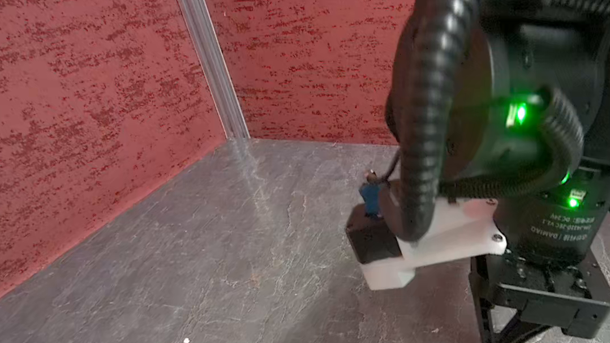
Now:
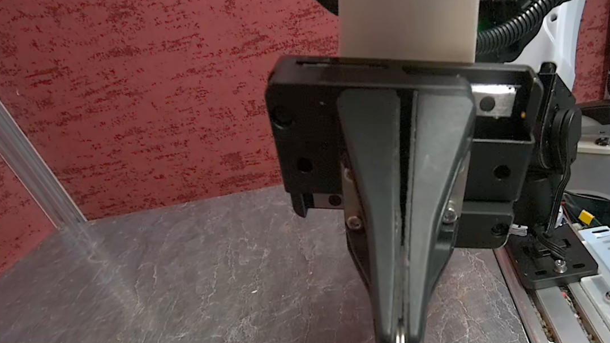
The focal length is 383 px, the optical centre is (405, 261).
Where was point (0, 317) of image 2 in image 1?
[184, 204]
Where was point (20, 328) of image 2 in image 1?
[199, 218]
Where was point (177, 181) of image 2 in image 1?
[329, 120]
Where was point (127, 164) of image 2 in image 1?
[293, 95]
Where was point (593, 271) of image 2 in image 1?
out of view
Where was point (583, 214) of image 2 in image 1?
out of view
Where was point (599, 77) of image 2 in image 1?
out of view
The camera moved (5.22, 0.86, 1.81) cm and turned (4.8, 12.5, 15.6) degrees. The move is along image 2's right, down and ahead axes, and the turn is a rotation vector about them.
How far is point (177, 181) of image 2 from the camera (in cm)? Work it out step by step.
Match in image 1: (329, 120)
Lens distortion: small, but non-square pixels can throw off triangulation
Depth ≈ 71.1 cm
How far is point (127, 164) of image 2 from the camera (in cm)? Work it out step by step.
Match in image 1: (293, 95)
Lens distortion: small, but non-square pixels can throw off triangulation
Depth ≈ 68.8 cm
